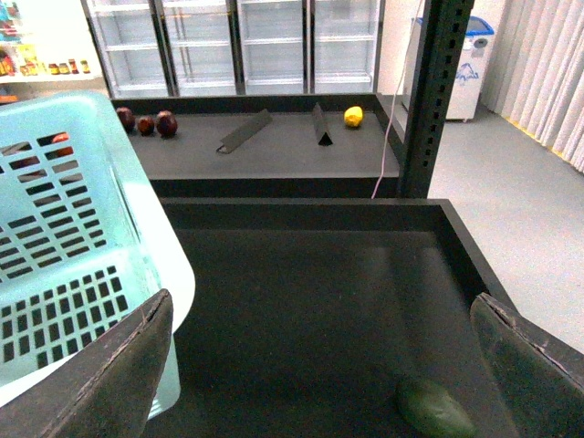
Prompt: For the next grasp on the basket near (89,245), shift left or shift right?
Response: left

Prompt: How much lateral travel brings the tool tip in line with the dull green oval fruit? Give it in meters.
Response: 0.149 meters right

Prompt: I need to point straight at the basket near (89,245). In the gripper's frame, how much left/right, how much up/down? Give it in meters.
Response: 0.242 meters left / 0.162 meters down

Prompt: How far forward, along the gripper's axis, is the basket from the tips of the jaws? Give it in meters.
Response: about 0.271 meters

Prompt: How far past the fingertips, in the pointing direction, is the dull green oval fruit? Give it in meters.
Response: about 0.184 meters

